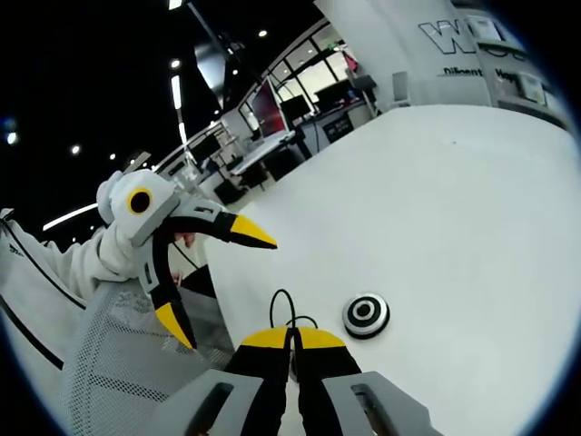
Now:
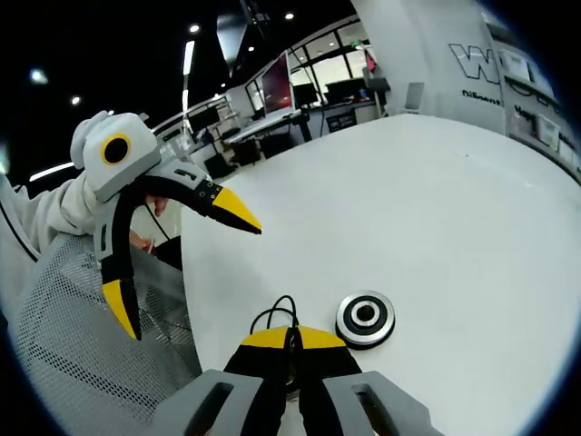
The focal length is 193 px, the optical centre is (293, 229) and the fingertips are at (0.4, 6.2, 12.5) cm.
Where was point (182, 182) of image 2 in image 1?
[202, 217]
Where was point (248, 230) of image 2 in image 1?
[265, 247]
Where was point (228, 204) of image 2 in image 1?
[244, 229]
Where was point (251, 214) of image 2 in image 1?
[265, 234]
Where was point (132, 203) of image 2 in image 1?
[164, 241]
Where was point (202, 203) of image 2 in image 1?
[222, 231]
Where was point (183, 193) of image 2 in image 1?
[205, 226]
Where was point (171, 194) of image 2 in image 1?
[195, 229]
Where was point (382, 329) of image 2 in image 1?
[378, 321]
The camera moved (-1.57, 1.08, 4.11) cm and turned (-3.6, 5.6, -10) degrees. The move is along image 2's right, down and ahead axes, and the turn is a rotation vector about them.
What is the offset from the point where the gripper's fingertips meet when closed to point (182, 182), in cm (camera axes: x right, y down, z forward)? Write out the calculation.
Match in image 1: (202, 217)
Lens distortion: too large to triangulate
Depth ≈ 14.7 cm
Right of the camera ≈ -9.8 cm
Down from the camera ≈ -4.2 cm
Offset = (right, down, depth) − fingertips = (-9.8, -4.2, 14.7) − (0.4, 6.2, 12.5) = (-10.2, -10.4, 2.2) cm
Between the fingers? no
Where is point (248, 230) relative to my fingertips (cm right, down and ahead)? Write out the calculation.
Match in image 1: (265, 247)
Lens distortion: small
With the camera's turn undone = (265, 247) rotated by (3.6, -5.6, 10) degrees = (244, 228)
Shift in x = 244 − 248 = -4 px, too small to triangulate
Depth ≈ 15.7 cm
Right of the camera = (x − centre x) × depth / focal length = (248 − 293) × 15.7 / 193 = -3.7 cm
Down from the camera = (y − centre y) × depth / focal length = (230 − 229) × 15.7 / 193 = 0.1 cm
Offset = (right, down, depth) − fingertips = (-3.7, 0.1, 15.7) − (0.4, 6.2, 12.5) = (-4.1, -6.1, 3.2) cm
Between the fingers? no
